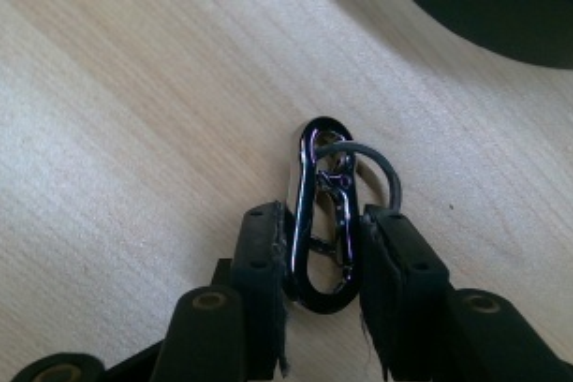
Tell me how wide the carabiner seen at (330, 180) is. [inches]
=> That'd be about 0.6 inches.
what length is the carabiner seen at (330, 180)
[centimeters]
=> It measures roughly 4.8 centimeters.
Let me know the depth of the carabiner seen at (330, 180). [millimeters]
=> About 91 millimeters.
